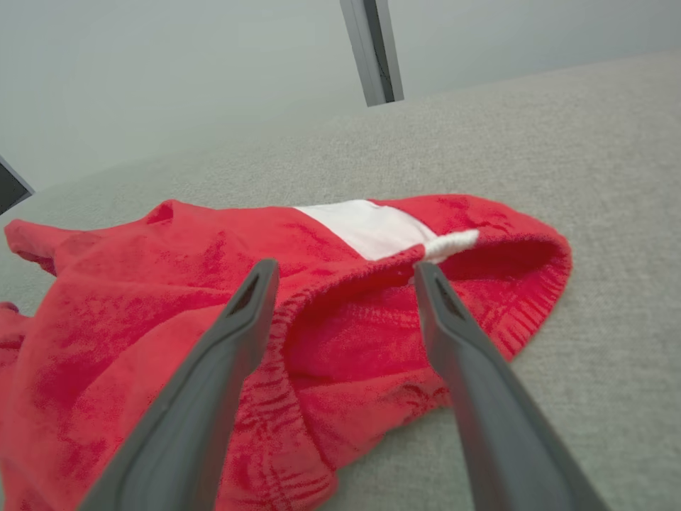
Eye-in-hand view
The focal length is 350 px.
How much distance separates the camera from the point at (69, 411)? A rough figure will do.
5 in
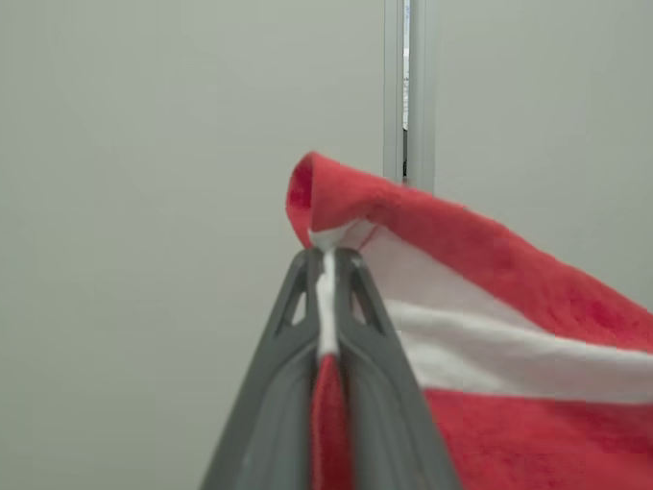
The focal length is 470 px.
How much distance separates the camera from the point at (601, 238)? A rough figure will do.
29 in
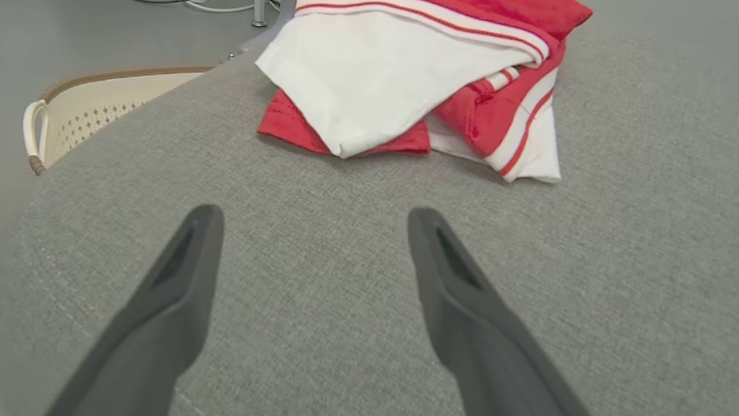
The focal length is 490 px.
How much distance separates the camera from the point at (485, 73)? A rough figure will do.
10 in
